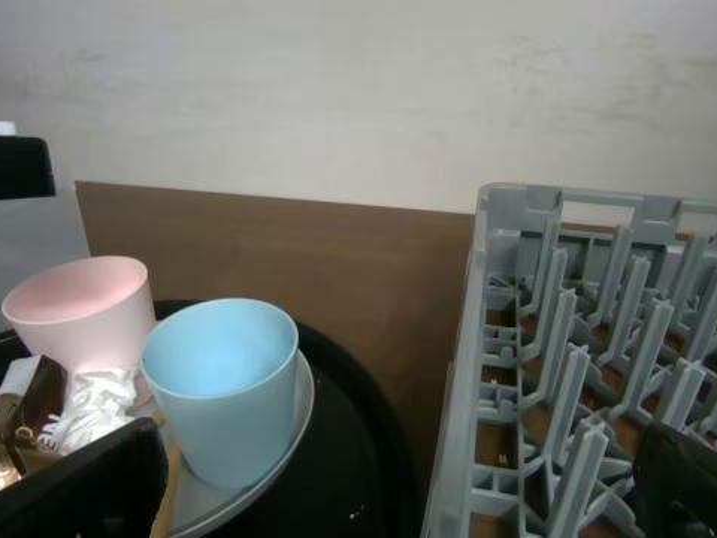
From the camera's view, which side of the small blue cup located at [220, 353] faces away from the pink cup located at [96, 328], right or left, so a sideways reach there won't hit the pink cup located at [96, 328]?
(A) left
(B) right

B

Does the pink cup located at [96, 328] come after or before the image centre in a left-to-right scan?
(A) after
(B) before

B

